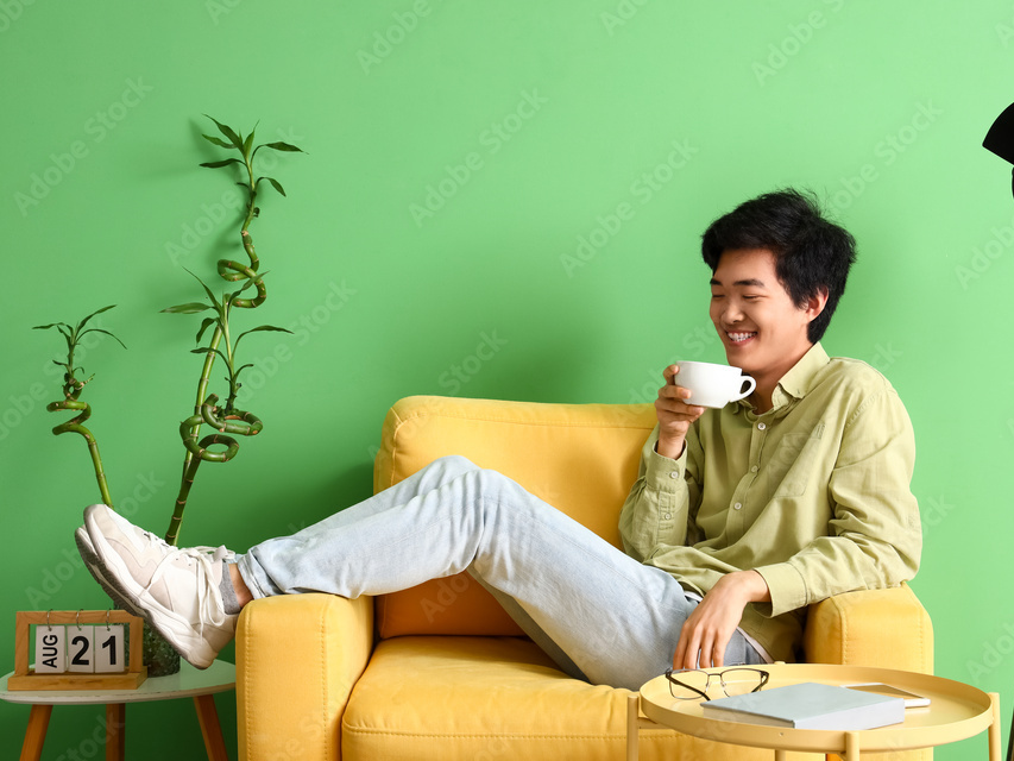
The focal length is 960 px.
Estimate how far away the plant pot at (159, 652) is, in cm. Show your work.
Edges: (149, 624), (149, 676)
Physical size ≈ 10.0 cm
Apparent size = 676 − 624 = 52 px
Distance = focal length × physical size / apparent size = 960 × 10.0 / 52 = 184.6 cm
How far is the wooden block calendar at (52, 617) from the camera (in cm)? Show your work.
Edges: (14, 651), (142, 649)
Physical size ≈ 23.2 cm
Apparent size = √((142 − 14)² + (651 − 649)²) = 128 px
Distance = focal length × physical size / apparent size = 960 × 23.2 / 128 = 174.0 cm
